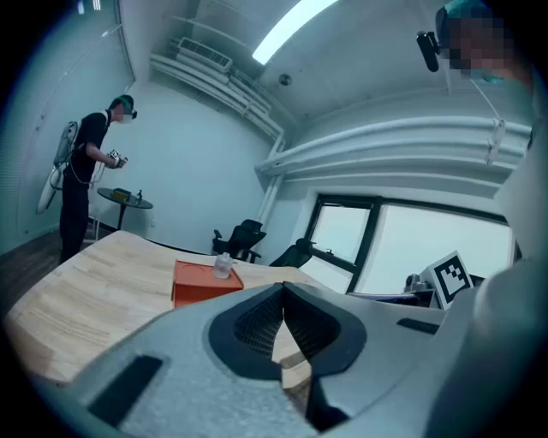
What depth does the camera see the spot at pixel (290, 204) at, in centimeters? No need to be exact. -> I'd estimate 212 centimeters.
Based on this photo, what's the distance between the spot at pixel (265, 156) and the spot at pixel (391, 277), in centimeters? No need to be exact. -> roughly 286 centimeters
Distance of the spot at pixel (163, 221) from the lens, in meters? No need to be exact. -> Roughly 1.70 meters from the viewpoint.
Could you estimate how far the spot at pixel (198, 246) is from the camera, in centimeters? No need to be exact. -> I'd estimate 209 centimeters.
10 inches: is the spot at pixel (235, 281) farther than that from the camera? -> Yes
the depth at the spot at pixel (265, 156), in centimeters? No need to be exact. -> Depth: 257 centimeters.
